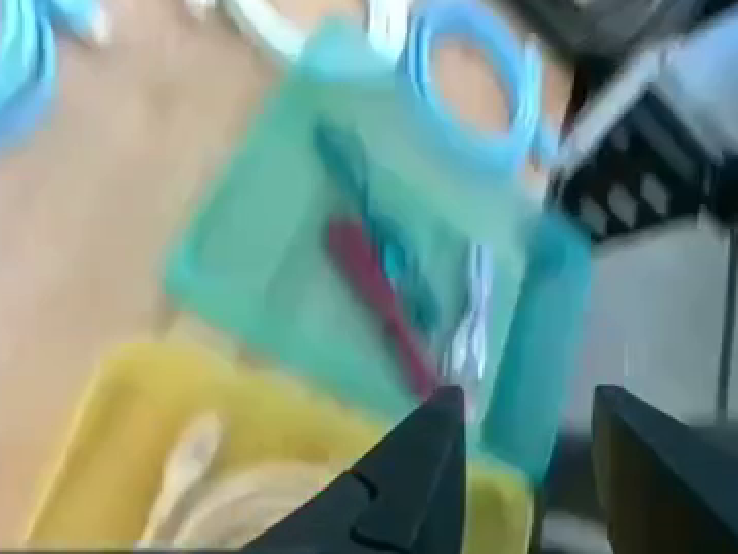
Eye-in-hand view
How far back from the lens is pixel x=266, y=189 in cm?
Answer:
40.1 cm
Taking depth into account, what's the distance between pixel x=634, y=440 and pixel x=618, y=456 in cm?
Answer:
0.7 cm
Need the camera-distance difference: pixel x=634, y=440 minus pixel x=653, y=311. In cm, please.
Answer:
-173.7 cm
